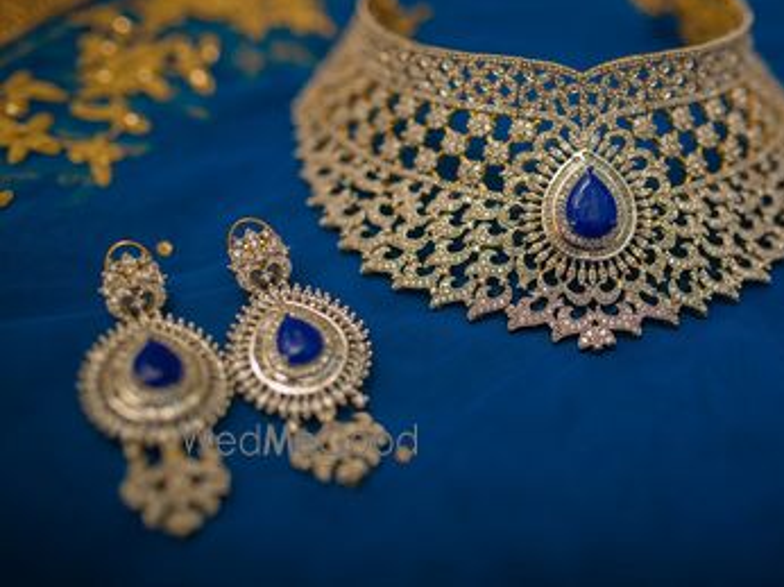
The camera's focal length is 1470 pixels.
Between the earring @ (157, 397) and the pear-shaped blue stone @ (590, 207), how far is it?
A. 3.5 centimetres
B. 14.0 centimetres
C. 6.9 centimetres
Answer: B. 14.0 centimetres
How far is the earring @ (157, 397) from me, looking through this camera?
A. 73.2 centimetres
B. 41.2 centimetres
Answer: B. 41.2 centimetres
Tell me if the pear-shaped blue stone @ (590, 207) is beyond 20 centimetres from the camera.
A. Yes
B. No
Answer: A. Yes
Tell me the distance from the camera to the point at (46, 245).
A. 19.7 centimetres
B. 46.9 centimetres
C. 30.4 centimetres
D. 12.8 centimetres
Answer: B. 46.9 centimetres
